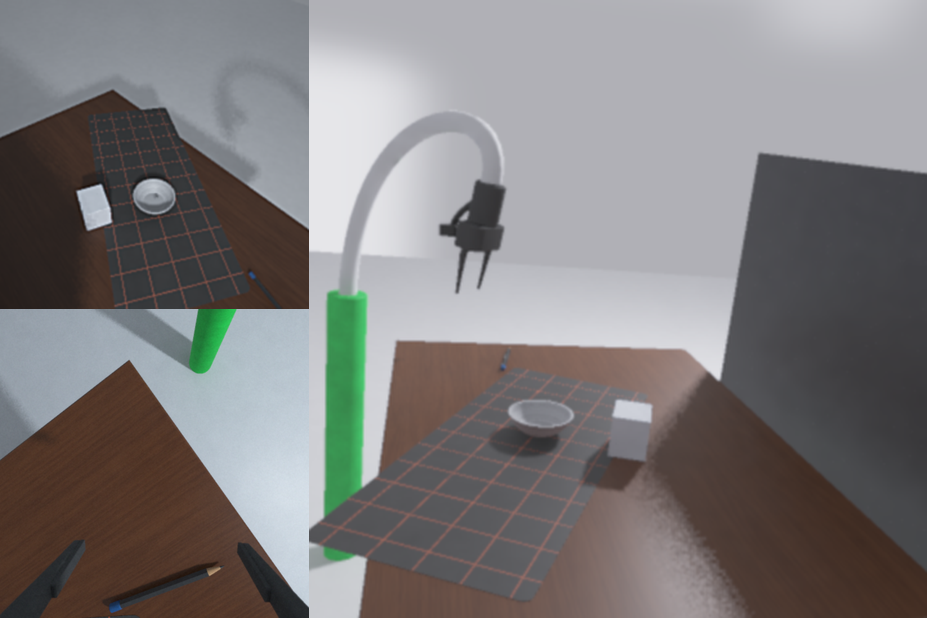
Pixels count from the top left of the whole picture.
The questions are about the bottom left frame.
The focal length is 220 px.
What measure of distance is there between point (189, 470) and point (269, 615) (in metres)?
0.172

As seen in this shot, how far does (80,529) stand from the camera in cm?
23.3

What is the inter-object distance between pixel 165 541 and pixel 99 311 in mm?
977

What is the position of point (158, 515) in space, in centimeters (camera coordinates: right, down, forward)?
(0.5, 5.4, 22.4)

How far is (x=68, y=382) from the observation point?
90.6 cm

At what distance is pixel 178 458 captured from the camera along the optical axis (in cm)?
21.9

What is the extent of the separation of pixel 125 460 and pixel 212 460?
703 mm

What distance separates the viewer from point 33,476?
0.766 feet

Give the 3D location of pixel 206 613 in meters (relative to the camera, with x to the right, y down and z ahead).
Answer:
(0.055, 0.158, 0.226)

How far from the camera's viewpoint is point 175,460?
0.219 meters

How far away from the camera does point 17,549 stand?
0.790 ft

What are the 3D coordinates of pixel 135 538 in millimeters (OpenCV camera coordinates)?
(-20, 79, 228)

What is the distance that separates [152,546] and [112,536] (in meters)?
0.043

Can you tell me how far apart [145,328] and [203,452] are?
0.548 meters

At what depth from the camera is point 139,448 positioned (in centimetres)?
22.1

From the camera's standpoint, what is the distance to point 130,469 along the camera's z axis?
224 mm

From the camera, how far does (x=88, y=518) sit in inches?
9.10
